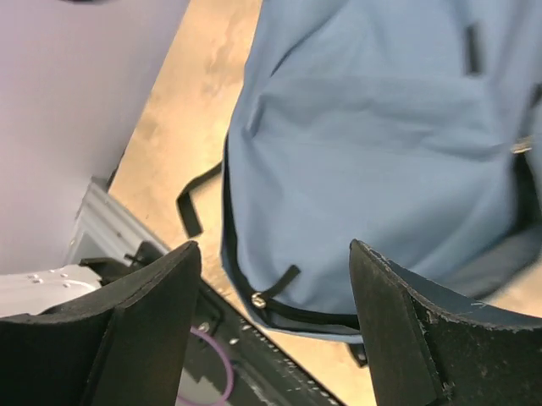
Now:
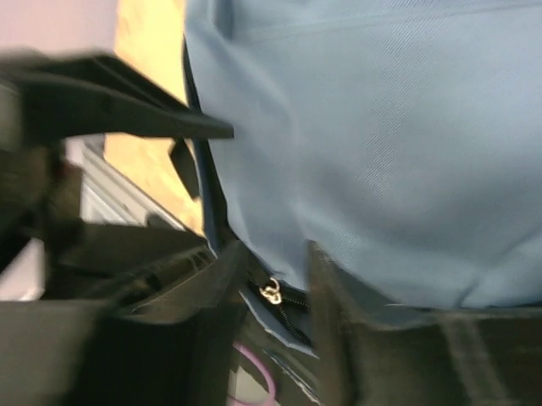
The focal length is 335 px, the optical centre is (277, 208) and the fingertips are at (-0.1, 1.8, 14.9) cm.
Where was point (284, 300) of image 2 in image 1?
[268, 307]
